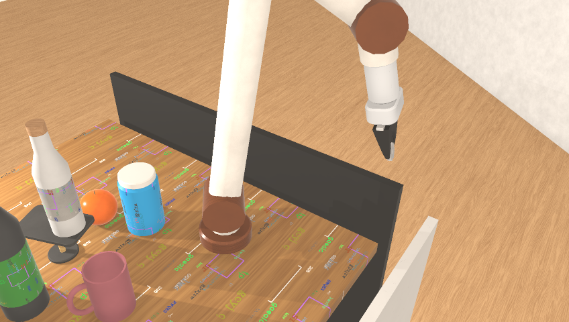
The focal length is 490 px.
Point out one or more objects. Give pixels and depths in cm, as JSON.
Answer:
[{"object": "mug", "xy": [107, 294], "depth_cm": 81.1}, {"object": "bottle", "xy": [54, 182], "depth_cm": 83.4}, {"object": "jar", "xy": [141, 198], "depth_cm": 96.1}]

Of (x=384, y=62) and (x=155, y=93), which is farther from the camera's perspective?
(x=155, y=93)

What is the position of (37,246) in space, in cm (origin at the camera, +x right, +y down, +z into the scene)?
(-50.7, 17.5, 99.7)

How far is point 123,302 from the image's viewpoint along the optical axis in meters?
0.841

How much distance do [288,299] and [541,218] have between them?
205.3 cm

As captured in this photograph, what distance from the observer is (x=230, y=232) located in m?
0.984

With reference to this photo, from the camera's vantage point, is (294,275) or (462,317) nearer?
(294,275)

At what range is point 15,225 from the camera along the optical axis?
77.5cm

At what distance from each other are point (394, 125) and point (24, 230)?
0.728 m

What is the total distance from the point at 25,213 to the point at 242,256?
1.648 feet

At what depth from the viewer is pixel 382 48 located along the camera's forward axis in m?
0.763

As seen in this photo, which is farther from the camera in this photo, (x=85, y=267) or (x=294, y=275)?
(x=294, y=275)

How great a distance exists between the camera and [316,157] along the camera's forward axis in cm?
106.4

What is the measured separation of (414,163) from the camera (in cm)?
285.0

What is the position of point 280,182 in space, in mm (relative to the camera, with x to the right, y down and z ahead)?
(-11, 53, 1173)

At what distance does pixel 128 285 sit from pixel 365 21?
589 millimetres

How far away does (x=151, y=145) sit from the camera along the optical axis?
51.03 inches

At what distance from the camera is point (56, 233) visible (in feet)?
2.966
